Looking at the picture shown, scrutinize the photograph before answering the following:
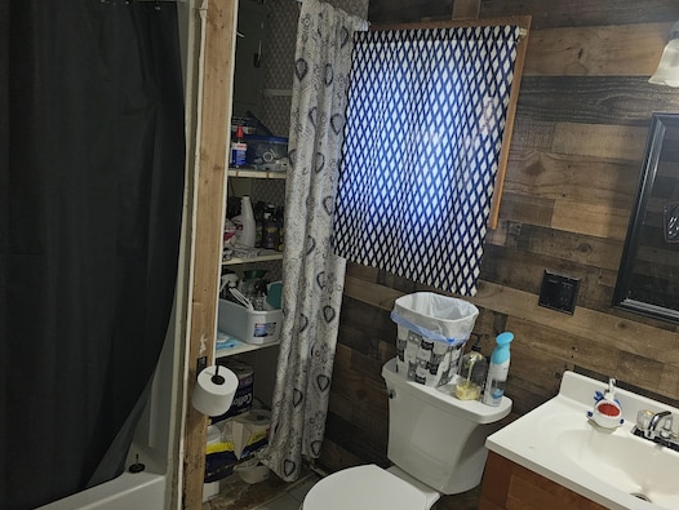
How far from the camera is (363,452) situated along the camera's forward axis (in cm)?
244

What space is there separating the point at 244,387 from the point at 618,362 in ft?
5.22

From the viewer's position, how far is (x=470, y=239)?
191 centimetres

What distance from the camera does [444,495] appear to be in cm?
201

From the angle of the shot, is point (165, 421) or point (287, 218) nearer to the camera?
point (165, 421)

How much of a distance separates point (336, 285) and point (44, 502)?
1.27 m

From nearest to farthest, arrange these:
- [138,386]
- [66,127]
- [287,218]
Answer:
[66,127] → [138,386] → [287,218]

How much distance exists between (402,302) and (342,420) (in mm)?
816

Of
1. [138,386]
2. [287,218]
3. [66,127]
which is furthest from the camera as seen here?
[287,218]

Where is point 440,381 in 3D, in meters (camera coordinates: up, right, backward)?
(-0.43, 0.35, -1.87)

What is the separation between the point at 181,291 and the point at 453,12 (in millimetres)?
1364

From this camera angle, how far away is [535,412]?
1649 millimetres

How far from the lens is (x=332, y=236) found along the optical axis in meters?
2.35

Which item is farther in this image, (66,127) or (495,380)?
(495,380)

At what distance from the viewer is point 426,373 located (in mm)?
1855

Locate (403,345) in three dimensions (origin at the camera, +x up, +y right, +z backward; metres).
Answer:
(-0.32, 0.22, -1.92)

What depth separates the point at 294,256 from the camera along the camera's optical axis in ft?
7.36

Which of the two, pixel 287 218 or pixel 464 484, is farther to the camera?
pixel 287 218

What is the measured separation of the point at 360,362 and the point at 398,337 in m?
0.50

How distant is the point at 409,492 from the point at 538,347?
0.65m

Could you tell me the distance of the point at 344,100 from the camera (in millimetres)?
2260

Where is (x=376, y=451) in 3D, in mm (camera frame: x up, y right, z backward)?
(-857, 161, -2379)

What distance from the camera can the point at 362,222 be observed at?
2238 mm
